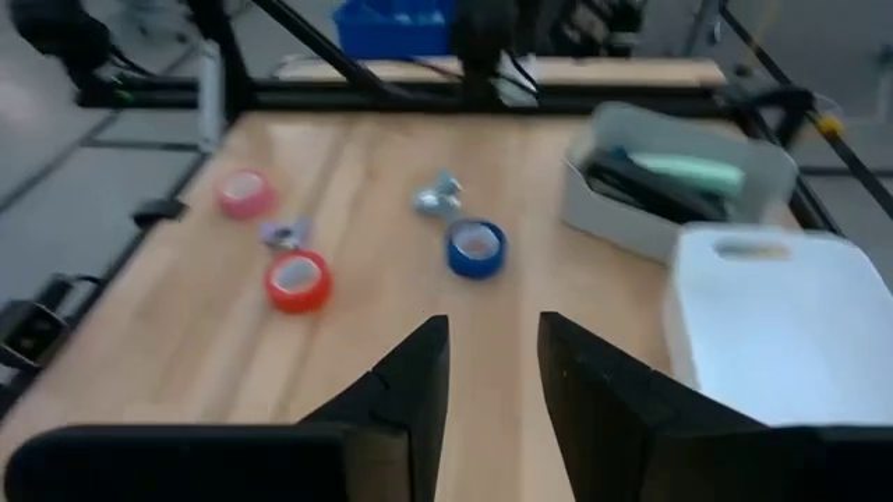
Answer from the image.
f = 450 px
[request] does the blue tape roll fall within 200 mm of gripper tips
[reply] Nope
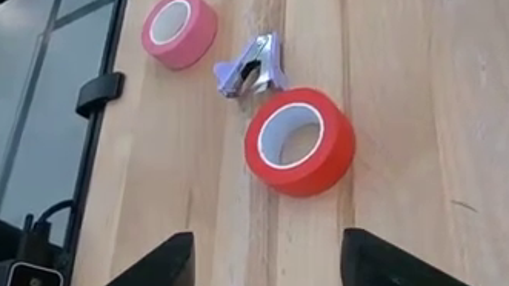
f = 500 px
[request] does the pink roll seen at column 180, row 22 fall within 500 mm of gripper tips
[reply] Yep
